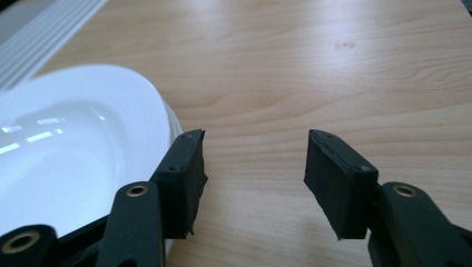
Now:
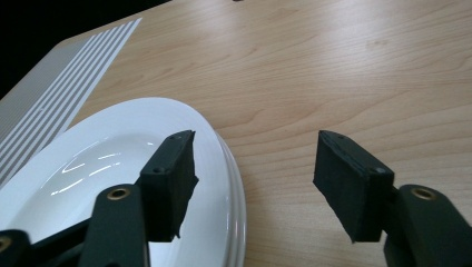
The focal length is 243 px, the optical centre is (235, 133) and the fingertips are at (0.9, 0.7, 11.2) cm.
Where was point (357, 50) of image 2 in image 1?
[326, 49]
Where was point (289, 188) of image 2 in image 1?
[239, 174]
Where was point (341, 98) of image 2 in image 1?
[302, 92]
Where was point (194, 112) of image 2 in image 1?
[154, 91]
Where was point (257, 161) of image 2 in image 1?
[211, 145]
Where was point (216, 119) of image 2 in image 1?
[177, 99]
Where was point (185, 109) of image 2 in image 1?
[146, 86]
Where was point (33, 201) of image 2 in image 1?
out of view
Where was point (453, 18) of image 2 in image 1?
[414, 31]
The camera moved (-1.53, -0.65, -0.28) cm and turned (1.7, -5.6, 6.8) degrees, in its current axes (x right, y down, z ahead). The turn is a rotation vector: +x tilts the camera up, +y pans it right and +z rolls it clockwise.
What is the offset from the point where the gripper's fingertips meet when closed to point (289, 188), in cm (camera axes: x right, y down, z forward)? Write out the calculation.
Match in image 1: (239, 174)
Lens distortion: small
Without the rotation = (239, 174) rotated by (-1.7, 5.6, -6.8) degrees = (268, 180)
Disparity in x = 268 − 289 = -21 px
Pixels from centre = 268 − 235 = 33 px
Depth = (focal length × move right − pixels from centre × move ahead) ÷ disparity = (243 × (-1.53) − 33 × (-0.28)) ÷ (-21) = (-371.79 − (-9.24)) ÷ (-21) = -362.55 ÷ (-21) = 17.3 cm
Right of the camera = (x − centre x) × depth ÷ focal length = (289 − 235) × 17.3 ÷ 243 = 3.8 cm
Down from the camera = (y − centre y) × depth ÷ focal length = (188 − 133) × 17.3 ÷ 243 = 3.9 cm
Offset = (right, down, depth) − fingertips = (3.8, 3.9, 17.3) − (0.9, 0.7, 11.2) = (2.9, 3.2, 6.1) cm
Would the fingertips close on that exact spot? no
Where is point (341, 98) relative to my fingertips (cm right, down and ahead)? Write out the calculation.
Match in image 1: (302, 92)
Lens distortion: small
Without the rotation = (302, 92) rotated by (-1.7, 5.6, -6.8) degrees = (323, 89)
Disparity in x = 323 − 341 = -18 px
Pixels from centre = 323 − 235 = 88 px
Depth = (focal length × move right − pixels from centre × move ahead) ÷ disparity = (243 × (-1.53) − 88 × (-0.28)) ÷ (-18) = (-371.79 − (-24.64)) ÷ (-18) = -347.15 ÷ (-18) = 19.3 cm
Right of the camera = (x − centre x) × depth ÷ focal length = (341 − 235) × 19.3 ÷ 243 = 8.4 cm
Down from the camera = (y − centre y) × depth ÷ focal length = (98 − 133) × 19.3 ÷ 243 = -2.8 cm
Offset = (right, down, depth) − fingertips = (8.4, -2.8, 19.3) − (0.9, 0.7, 11.2) = (7.5, -3.5, 8.1) cm
Would the fingertips close on that exact spot? no
